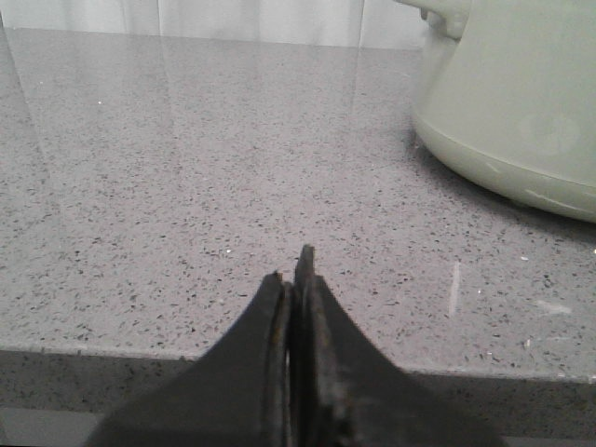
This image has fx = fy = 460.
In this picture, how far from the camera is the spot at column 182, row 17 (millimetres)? 736 millimetres or so.
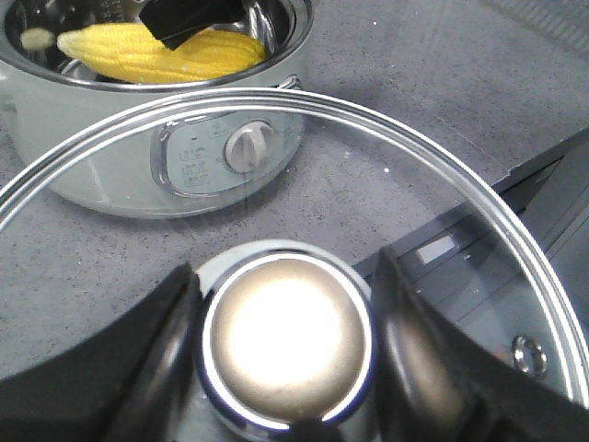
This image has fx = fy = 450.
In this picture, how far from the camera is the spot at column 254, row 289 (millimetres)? 109 millimetres or so.
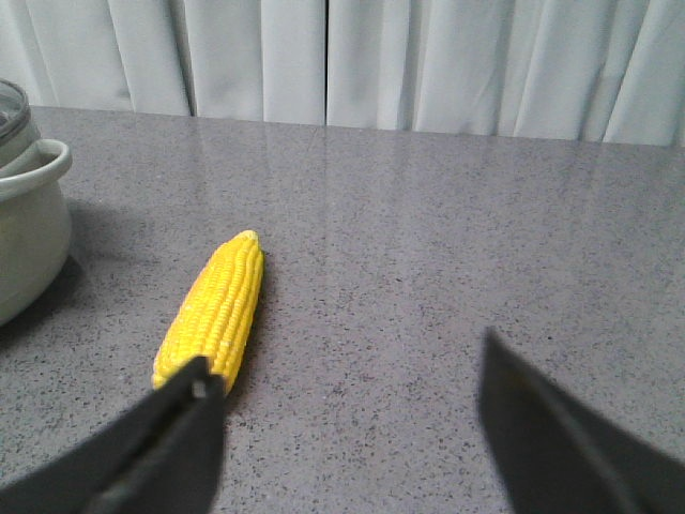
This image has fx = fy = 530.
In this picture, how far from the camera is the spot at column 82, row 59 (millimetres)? 757 millimetres or so.
